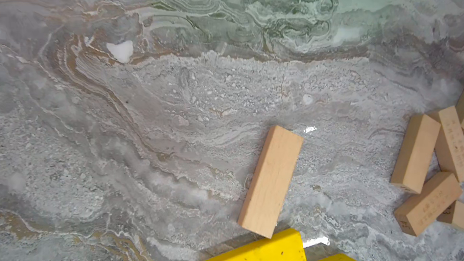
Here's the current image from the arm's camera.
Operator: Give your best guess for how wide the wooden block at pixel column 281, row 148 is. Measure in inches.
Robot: 1.3
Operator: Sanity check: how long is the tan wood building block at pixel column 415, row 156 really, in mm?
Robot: 78
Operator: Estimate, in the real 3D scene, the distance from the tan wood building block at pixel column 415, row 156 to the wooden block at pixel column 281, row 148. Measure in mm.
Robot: 146
